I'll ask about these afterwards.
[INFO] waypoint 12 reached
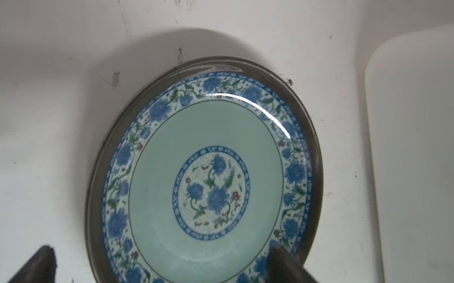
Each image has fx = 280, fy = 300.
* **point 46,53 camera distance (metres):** 0.118
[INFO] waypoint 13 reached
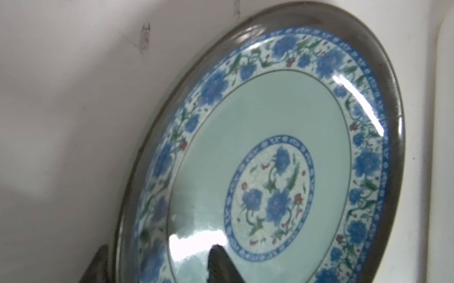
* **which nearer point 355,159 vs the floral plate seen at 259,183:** floral plate seen at 259,183
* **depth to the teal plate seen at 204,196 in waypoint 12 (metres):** 0.178
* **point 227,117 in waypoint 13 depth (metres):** 0.110
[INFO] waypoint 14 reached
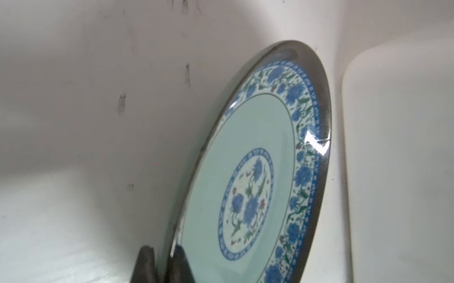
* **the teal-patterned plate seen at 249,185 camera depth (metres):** 0.150
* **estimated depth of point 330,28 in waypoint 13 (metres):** 0.118
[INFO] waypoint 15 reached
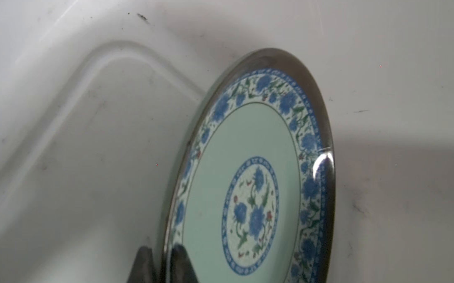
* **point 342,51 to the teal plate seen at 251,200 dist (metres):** 0.089
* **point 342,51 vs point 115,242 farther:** point 342,51
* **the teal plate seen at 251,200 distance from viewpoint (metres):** 0.166
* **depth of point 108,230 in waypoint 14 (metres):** 0.127
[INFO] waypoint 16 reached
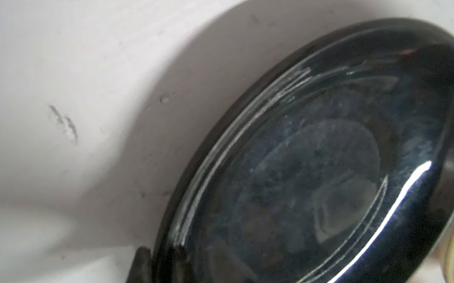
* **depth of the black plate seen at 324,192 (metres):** 0.135
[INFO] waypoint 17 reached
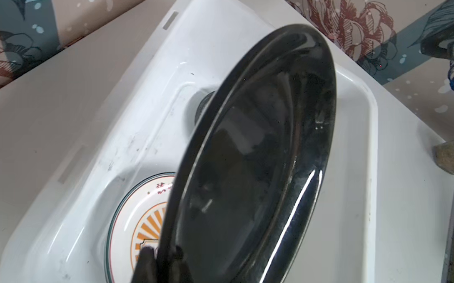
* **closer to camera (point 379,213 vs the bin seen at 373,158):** bin seen at 373,158
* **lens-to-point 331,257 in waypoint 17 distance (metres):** 0.382
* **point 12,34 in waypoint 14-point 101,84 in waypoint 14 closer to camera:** point 12,34 in waypoint 14
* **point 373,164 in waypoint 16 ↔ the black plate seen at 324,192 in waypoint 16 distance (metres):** 0.025
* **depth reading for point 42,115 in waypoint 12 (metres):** 0.122
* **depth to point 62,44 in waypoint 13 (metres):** 0.069
